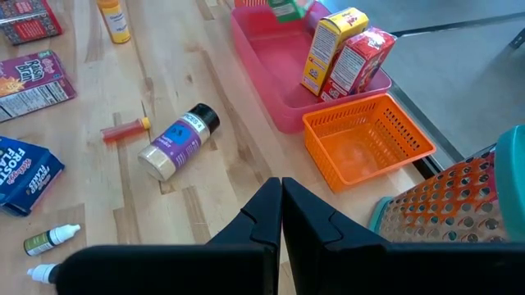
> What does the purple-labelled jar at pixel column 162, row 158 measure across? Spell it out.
forty-six millimetres
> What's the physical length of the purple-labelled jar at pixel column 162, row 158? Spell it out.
one hundred sixteen millimetres
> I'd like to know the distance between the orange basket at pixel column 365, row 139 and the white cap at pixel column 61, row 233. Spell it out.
four hundred twenty millimetres
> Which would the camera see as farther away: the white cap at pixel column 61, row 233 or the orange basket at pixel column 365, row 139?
the orange basket
